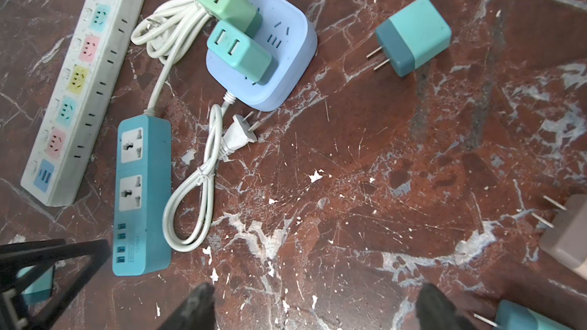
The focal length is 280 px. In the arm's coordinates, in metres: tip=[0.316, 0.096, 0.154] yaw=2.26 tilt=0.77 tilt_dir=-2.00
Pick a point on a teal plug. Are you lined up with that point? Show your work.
Teal plug: at (413, 36)
Spot straight below the gripper: (379, 239)
Error right in the image ≈ 0.040 m
Error up in the image ≈ 0.147 m
Image right, in the arm's axes = (cos(yaw), sin(yaw)) = (cos(2.26), sin(2.26)) = (-0.636, 0.772)
Image up, in the arm's axes = (-sin(yaw), cos(yaw)) = (-0.772, -0.636)
Move = error right * image right + error up * image up = 0.040 * (-0.636, 0.772) + 0.147 * (-0.772, -0.636) = (-0.139, -0.063) m
New position = tip + move = (0.316, 0.096) + (-0.139, -0.063) = (0.177, 0.033) m
Length of the move = sqrt((-0.139)^2 + (-0.063)^2) = 0.153 m
Lined up (within 0.02 m)? 0.153 >= 0.02, so no
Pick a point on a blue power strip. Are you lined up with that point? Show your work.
Blue power strip: at (141, 249)
Spot straight below the gripper: (379, 239)
Error right in the image ≈ -0.234 m
Error up in the image ≈ -0.015 m
Image right, in the arm's axes = (cos(yaw), sin(yaw)) = (cos(2.26), sin(2.26)) = (-0.636, 0.772)
Image up, in the arm's axes = (-sin(yaw), cos(yaw)) = (-0.772, -0.636)
Move = error right * image right + error up * image up = -0.234 * (-0.636, 0.772) + (-0.015) * (-0.772, -0.636) = (0.160, -0.171) m
New position = tip + move = (0.316, 0.096) + (0.160, -0.171) = (0.476, -0.075) m
Length of the move = sqrt(0.160^2 + (-0.171)^2) = 0.234 m
Lined up (within 0.02 m)? 0.234 >= 0.02, so no
